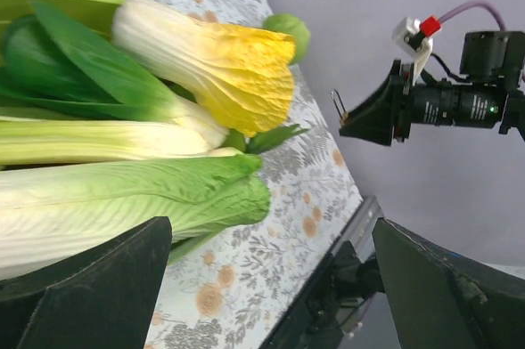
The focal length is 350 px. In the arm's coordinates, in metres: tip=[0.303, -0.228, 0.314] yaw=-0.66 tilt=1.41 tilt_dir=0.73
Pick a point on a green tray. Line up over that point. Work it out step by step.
Green tray: at (91, 9)
Going straight down, the gripper lands at: (47, 293)
Error right in the picture ≈ -0.056 m (measured parallel to the ground, though from here the point appears right of the landing spot)
Error up in the picture ≈ 0.265 m
Picture right, in the arm's axes = (cos(yaw), sin(yaw)) = (cos(-0.66), sin(-0.66)) = (0.790, -0.613)
Picture up, in the arm's axes = (-sin(yaw), cos(yaw)) = (0.613, 0.790)
Move = error right × picture right + error up × picture up = -0.056 × (0.790, -0.613) + 0.265 × (0.613, 0.790) = (0.118, 0.244) m
New position = tip + move = (0.303, -0.228) + (0.118, 0.244) = (0.421, 0.016) m
Distance to move = √(0.118² + 0.244²) = 0.271 m
Lined up before moving (within 0.02 m)? 0.271 ≥ 0.02, so no
